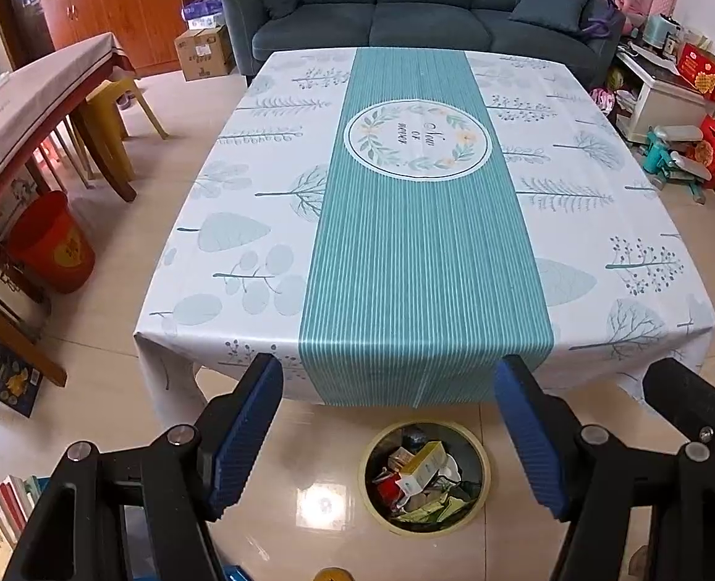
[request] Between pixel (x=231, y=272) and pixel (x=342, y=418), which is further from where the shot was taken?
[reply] Pixel (x=342, y=418)
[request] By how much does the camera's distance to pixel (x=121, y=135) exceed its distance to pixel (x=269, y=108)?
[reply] 1076 millimeters
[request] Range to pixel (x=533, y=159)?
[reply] 456 millimeters
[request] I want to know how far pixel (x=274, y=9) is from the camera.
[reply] 1538 millimeters
